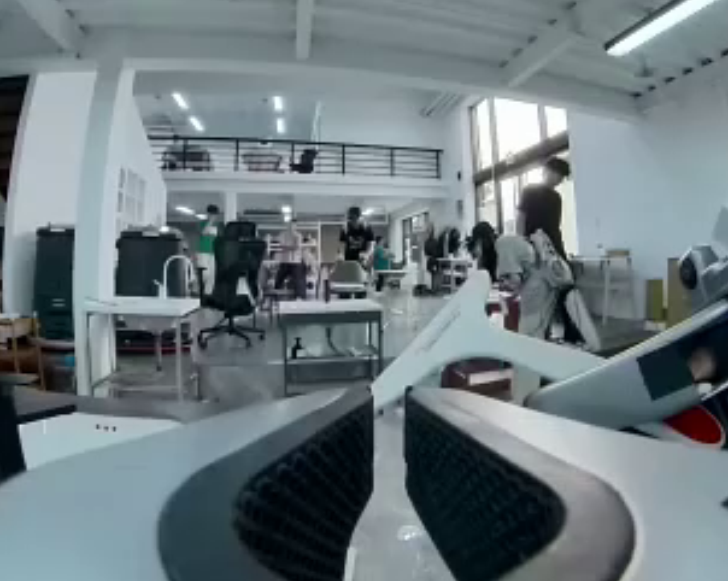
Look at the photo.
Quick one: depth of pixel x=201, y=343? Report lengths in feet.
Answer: 10.8 ft.
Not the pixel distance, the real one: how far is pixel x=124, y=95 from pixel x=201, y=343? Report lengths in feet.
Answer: 7.4 ft.
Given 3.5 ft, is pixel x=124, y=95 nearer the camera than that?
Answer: No.
